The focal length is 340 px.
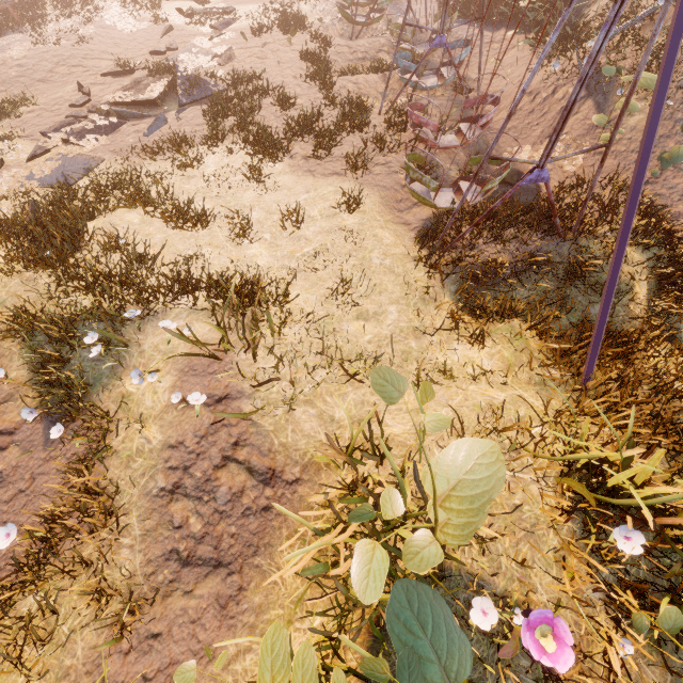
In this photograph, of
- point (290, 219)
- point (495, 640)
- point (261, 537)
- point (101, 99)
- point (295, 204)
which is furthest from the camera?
point (101, 99)

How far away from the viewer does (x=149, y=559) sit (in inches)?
168

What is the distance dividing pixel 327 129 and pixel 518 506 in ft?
33.3

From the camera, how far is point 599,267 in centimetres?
691

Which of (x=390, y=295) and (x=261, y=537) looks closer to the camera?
(x=261, y=537)

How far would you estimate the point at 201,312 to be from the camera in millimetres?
6059

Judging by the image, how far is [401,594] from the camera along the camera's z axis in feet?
6.55

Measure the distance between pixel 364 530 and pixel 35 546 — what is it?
418cm

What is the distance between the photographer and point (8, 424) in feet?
17.1

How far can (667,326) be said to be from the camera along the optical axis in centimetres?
664

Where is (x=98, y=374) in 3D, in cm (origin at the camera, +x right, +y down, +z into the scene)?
(-385, 52, 541)

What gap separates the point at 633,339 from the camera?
639cm

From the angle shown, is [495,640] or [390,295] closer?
[495,640]

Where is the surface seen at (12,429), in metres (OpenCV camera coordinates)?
(-5.01, 1.34, 5.20)

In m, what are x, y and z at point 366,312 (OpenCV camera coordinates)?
(0.47, -0.55, 6.42)

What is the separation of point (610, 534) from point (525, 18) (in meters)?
16.2

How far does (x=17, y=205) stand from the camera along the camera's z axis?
8.40 m

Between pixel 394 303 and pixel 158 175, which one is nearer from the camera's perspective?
pixel 394 303

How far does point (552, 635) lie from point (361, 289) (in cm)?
539

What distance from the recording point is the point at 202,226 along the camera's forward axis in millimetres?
7797

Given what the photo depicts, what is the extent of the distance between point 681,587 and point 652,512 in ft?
2.32

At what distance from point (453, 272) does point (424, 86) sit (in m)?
8.16

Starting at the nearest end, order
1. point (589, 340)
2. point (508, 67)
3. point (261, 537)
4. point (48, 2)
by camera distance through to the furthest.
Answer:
1. point (261, 537)
2. point (589, 340)
3. point (508, 67)
4. point (48, 2)
